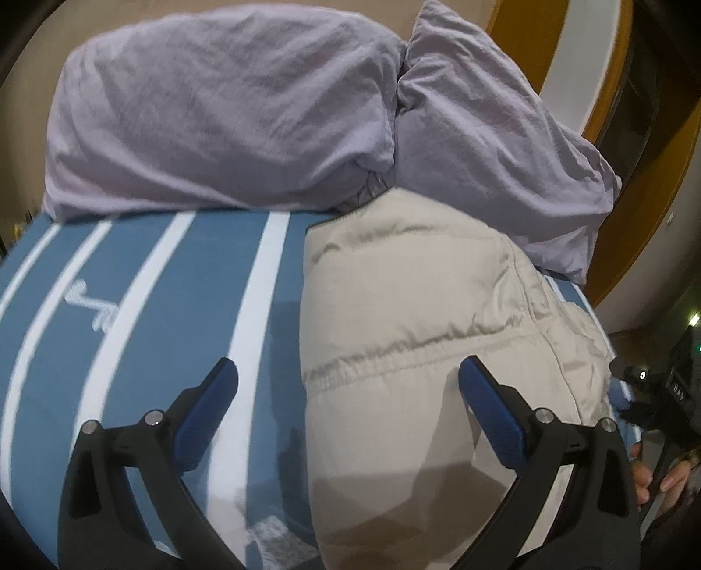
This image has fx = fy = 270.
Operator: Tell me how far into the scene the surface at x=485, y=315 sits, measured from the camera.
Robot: 12.7 cm
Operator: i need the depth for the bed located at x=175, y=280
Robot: 24.0 cm
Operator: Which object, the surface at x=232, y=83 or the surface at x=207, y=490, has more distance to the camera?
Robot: the surface at x=232, y=83
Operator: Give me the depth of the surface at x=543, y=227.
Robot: 37.8 cm
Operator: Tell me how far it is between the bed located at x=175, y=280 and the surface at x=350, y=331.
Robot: 21.7 cm
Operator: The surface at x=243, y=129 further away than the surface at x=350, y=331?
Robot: yes
